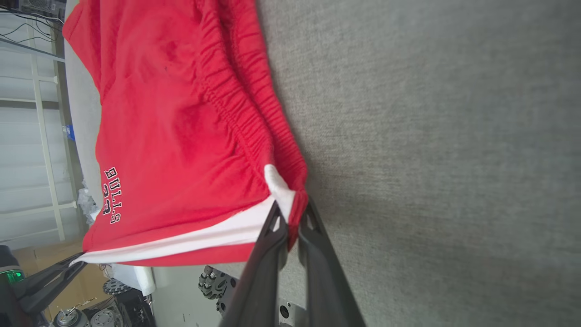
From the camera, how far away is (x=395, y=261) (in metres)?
0.097

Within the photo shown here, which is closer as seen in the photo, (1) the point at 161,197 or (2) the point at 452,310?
(2) the point at 452,310

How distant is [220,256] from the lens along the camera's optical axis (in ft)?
0.529

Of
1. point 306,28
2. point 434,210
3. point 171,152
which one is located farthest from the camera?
point 171,152

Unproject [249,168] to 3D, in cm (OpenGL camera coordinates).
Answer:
(-2.7, 0.9, -14.4)

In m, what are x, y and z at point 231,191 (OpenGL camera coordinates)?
(-0.040, -0.007, -0.152)

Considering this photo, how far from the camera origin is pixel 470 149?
0.073 metres

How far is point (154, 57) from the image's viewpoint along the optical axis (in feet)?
0.545

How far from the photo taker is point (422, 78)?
0.259 feet

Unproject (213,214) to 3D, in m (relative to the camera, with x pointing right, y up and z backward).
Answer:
(-0.057, -0.024, -0.165)

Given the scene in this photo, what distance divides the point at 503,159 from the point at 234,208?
13.9 cm

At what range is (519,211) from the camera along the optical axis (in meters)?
0.069

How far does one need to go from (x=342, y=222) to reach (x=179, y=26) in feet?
0.566

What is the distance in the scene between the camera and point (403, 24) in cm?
8.0

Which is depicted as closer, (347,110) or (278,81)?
(347,110)

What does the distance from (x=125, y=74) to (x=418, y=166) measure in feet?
0.824

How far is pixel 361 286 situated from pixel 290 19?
136 mm

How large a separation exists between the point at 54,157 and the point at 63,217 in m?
0.493

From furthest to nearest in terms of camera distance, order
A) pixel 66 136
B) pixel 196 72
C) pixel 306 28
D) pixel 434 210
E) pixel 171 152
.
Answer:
pixel 66 136 → pixel 171 152 → pixel 196 72 → pixel 306 28 → pixel 434 210

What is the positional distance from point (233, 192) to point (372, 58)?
4.35 inches

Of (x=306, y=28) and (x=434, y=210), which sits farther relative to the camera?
(x=306, y=28)

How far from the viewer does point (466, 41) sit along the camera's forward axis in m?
0.069

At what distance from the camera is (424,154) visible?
0.082m
